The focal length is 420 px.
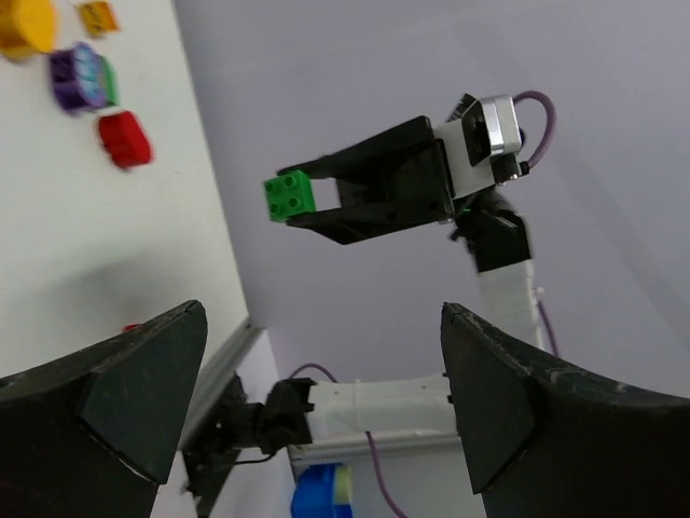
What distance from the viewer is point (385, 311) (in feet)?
2.808

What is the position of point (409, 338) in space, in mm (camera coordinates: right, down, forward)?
(147, 153, 865)

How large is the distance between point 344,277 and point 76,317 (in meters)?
0.526

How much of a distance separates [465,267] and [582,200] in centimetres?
23.8

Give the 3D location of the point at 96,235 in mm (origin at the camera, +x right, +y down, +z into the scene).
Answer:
(-247, -28, 432)

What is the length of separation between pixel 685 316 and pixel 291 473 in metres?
0.843

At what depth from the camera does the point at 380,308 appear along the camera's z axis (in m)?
0.856

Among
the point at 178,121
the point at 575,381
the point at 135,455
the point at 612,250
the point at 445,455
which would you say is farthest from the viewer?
the point at 445,455

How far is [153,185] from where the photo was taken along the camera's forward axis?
556 mm

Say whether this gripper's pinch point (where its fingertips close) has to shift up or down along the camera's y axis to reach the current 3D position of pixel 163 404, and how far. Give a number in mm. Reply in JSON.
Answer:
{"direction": "down", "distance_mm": 21}

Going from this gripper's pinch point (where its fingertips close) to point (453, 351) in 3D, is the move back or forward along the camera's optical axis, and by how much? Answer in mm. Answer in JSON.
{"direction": "back", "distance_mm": 19}

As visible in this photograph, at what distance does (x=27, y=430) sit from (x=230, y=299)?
697mm

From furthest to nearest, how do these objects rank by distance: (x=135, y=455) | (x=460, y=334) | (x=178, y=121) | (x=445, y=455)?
(x=445, y=455) → (x=178, y=121) → (x=460, y=334) → (x=135, y=455)

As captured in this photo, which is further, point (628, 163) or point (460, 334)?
point (628, 163)

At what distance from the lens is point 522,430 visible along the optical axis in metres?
0.082

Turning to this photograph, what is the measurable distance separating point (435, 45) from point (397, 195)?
0.517 meters

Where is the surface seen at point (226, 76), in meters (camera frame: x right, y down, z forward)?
(-0.202, -0.343, 0.773)

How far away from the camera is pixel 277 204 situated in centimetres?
30.8

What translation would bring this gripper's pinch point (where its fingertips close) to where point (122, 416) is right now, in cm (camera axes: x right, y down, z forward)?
(-4.2, 1.7, -5.7)

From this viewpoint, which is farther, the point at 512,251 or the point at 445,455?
the point at 445,455

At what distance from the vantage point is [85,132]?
0.439m

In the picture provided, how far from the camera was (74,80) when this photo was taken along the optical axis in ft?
1.307

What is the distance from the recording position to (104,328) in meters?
0.422

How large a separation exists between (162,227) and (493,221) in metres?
0.413

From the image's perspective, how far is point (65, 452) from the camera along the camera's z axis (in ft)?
0.242

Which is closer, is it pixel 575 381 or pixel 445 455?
pixel 575 381

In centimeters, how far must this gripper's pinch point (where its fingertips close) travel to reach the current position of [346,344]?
74.8
